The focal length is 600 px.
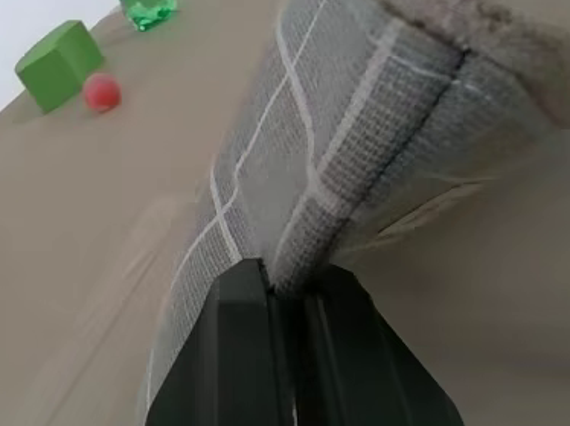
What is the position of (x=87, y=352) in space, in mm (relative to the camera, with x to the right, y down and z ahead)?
(-88, 62, 259)

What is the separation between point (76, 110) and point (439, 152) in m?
0.54

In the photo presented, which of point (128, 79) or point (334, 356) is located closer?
point (334, 356)

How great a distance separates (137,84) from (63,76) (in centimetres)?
10.5

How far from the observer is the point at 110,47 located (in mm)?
692

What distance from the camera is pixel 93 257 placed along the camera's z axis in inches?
12.65

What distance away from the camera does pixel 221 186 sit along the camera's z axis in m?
0.13

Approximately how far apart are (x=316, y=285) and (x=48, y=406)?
20.6 cm

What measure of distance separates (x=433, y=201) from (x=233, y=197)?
0.169 feet

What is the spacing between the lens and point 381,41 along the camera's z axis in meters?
0.07

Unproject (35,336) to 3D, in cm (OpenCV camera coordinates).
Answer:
(-12.2, 6.1, 28.3)

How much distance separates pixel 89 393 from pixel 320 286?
0.633 ft

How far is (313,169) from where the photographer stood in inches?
2.96

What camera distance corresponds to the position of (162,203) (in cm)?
33.9

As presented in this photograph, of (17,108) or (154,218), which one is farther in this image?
(17,108)

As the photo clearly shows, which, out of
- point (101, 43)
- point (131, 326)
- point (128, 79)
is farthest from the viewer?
point (101, 43)

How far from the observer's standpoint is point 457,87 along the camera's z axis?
2.53 inches

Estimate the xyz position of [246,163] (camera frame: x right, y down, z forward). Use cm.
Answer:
(-0.8, -1.0, 11.9)

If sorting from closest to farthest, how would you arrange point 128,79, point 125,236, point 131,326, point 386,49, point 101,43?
1. point 386,49
2. point 131,326
3. point 125,236
4. point 128,79
5. point 101,43

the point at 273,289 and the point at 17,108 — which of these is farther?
the point at 17,108

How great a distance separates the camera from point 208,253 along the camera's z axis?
0.13 meters

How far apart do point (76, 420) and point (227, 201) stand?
5.84 inches

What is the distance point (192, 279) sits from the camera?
0.14 m
